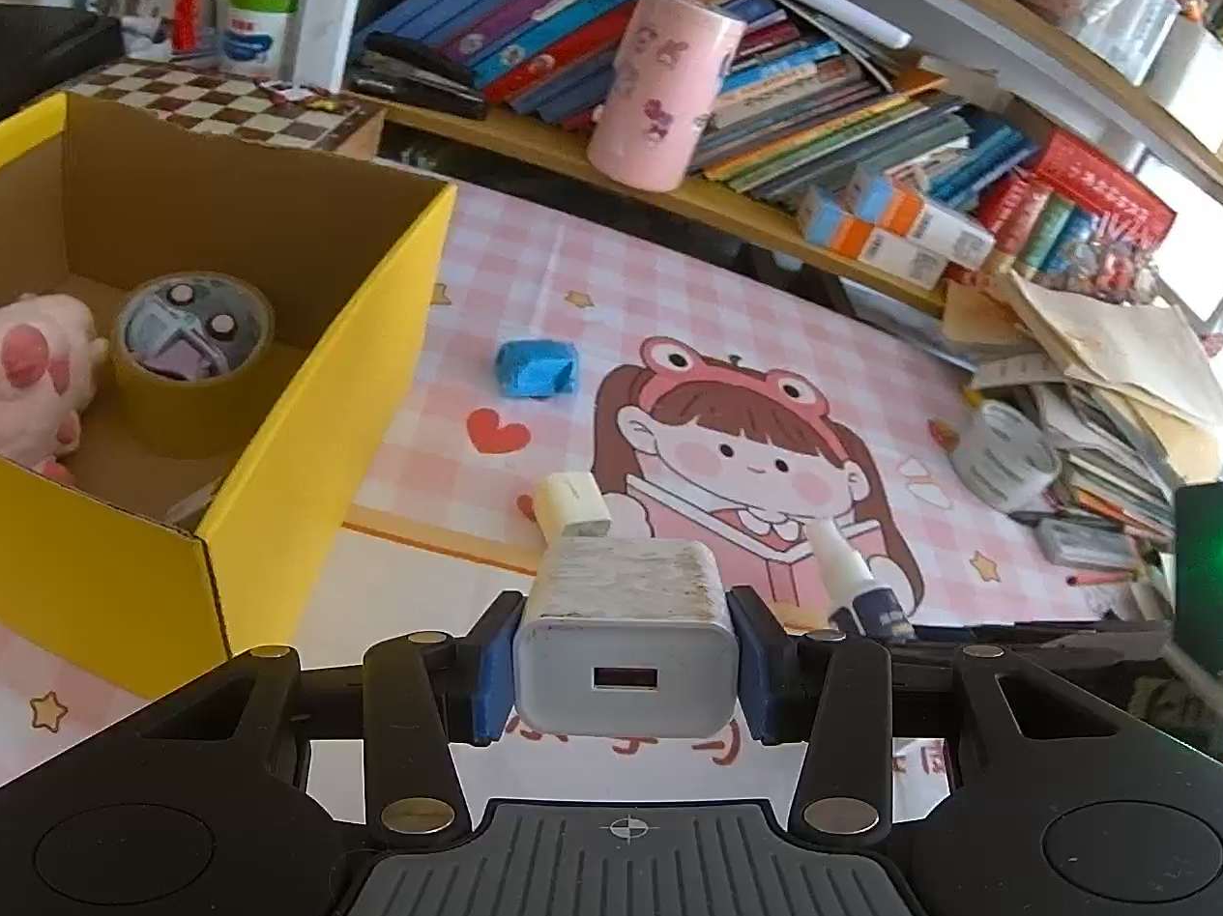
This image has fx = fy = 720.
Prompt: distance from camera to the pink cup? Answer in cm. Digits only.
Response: 51.5

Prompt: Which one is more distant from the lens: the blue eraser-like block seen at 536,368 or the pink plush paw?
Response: blue eraser-like block

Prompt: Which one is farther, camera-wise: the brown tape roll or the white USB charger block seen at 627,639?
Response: brown tape roll

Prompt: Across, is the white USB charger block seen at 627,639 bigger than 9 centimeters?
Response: Nope

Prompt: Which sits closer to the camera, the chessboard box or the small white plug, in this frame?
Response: small white plug

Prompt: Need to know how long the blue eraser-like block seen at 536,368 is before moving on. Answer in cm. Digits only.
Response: 4.6

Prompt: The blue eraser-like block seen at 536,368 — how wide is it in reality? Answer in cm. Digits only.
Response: 3.2

